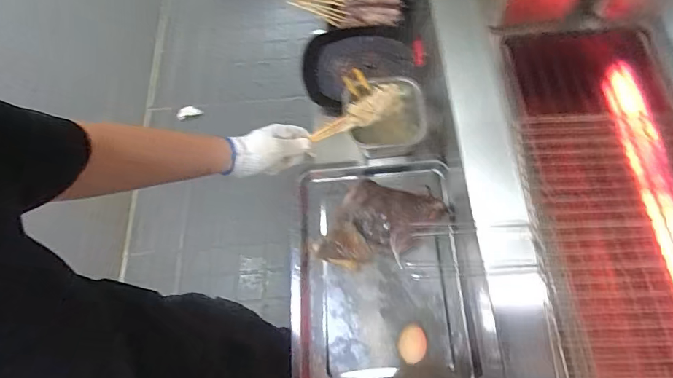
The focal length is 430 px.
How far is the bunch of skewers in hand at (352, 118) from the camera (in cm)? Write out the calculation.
Edges: (311, 143), (394, 84)
True span ≈ 16.7 cm
Apparent span = √((394 − 311)² + (143 − 84)²) = 102 px
Distance = focal length × true span / apparent span = 430 × 16.7 / 102 = 70.4 cm
